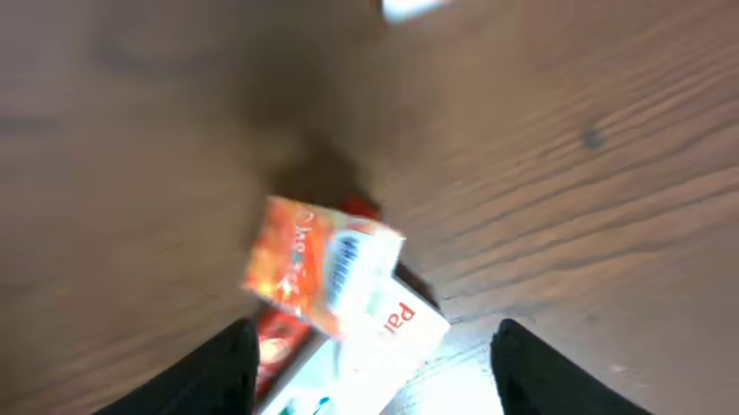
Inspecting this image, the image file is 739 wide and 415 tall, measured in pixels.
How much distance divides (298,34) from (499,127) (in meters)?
0.139

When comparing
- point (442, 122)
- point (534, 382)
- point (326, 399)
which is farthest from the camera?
point (442, 122)

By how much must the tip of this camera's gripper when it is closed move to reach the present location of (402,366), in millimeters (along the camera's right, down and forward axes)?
(17, 56, 116)

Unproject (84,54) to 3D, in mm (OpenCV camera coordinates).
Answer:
(-179, -95, 231)

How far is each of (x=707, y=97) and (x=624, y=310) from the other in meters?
0.147

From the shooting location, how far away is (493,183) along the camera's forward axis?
0.772ft

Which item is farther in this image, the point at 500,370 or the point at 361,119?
the point at 361,119

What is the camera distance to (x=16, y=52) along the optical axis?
23.0cm

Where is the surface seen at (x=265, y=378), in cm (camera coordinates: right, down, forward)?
(-6.3, 9.9, 21.7)

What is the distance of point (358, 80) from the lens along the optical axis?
0.768ft

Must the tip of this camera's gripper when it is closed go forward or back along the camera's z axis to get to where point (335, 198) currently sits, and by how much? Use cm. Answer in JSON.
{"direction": "forward", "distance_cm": 13.8}

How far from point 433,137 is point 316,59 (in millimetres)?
88

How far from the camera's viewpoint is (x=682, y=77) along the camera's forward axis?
238mm

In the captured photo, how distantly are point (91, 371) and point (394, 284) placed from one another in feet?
0.648

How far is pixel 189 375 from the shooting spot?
66mm

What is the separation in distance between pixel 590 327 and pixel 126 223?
0.299 m

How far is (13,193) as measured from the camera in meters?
0.230

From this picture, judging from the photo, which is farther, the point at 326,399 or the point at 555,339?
the point at 555,339

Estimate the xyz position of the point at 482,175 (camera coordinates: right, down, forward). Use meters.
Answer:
(0.068, -0.020, 0.235)

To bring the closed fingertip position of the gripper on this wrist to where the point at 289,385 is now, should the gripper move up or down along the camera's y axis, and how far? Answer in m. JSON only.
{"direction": "down", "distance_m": 0.068}

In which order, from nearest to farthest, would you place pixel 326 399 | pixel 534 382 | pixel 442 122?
pixel 534 382 < pixel 326 399 < pixel 442 122

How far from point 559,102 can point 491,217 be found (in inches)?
3.36

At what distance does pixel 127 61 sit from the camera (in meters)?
0.231

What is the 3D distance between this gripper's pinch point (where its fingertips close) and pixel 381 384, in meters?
0.134

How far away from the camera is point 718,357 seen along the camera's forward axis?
238 millimetres

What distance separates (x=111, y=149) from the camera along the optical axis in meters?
0.231

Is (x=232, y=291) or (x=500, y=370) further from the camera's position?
(x=232, y=291)
